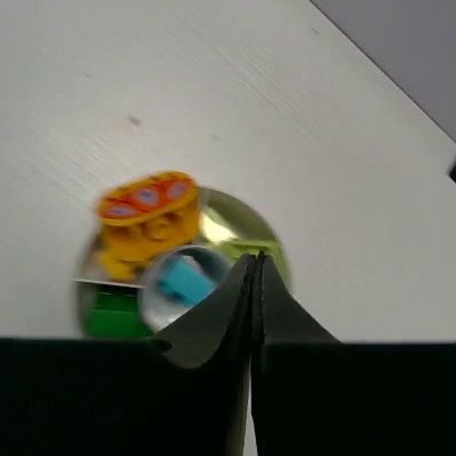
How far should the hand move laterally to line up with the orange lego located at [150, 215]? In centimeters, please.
Left 6.8 cm

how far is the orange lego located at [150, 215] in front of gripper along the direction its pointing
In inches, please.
3.3 in

